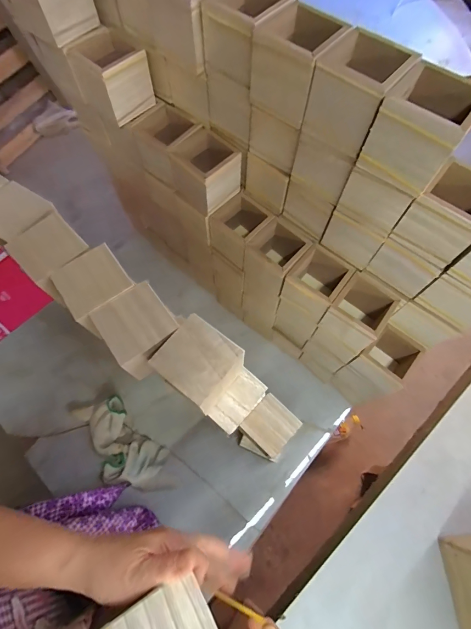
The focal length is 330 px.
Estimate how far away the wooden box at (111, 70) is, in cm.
57.1
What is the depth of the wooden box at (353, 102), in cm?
41.6
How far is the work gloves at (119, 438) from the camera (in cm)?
78.2
